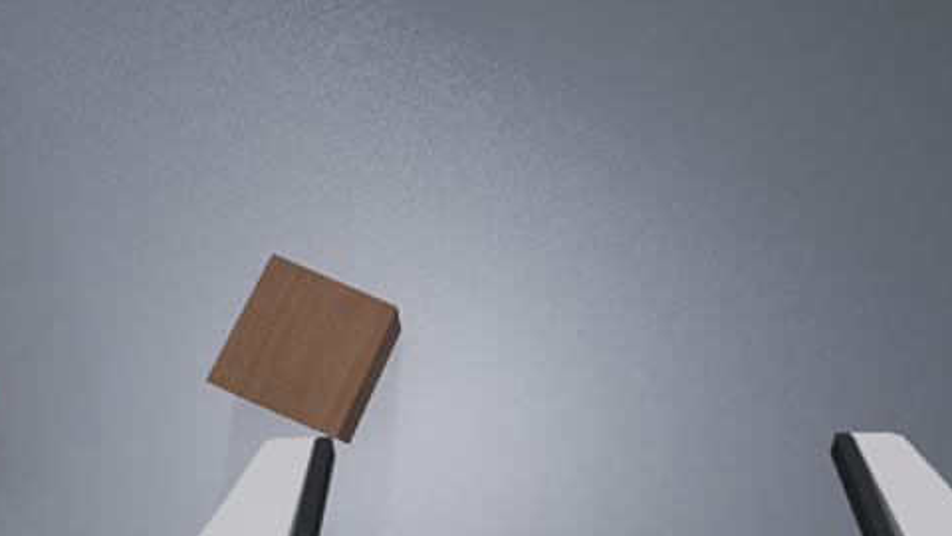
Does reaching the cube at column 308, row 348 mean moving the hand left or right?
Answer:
Left
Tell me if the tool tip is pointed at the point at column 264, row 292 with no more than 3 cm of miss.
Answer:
No
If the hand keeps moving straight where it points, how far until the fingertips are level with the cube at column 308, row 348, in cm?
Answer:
~6.6 cm
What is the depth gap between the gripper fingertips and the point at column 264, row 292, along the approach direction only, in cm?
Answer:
~7.5 cm
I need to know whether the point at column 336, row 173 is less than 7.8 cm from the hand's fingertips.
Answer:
No
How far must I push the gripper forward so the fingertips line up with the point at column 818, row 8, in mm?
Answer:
~185 mm
